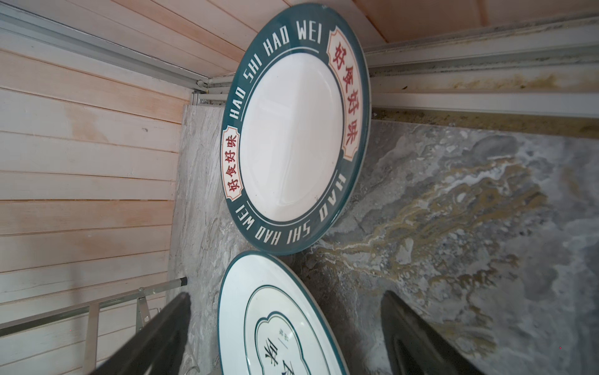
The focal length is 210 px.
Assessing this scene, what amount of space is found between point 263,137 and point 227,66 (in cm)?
22.4

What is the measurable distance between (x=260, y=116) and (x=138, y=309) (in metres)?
0.386

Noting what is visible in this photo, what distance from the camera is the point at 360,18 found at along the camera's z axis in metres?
0.161

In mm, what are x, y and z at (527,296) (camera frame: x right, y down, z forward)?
(104, 45, 90)

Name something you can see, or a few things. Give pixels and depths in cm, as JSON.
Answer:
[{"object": "lettered plate", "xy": [292, 136], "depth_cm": 19.2}]

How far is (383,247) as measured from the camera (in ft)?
0.441

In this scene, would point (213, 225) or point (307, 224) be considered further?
point (213, 225)

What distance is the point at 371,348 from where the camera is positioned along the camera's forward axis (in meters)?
0.136

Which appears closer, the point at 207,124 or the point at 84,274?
the point at 207,124

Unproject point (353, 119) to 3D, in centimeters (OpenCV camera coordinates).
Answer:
(4.4, -3.9, 13.5)

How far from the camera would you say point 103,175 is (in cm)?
46.1

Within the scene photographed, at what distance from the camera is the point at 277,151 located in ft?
0.685

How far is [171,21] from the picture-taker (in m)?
0.253

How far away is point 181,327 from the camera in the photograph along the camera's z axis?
0.250 feet

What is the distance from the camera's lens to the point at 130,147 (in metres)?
0.474

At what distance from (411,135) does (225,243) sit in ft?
0.883

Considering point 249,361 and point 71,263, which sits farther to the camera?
point 71,263

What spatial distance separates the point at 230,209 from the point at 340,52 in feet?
0.604
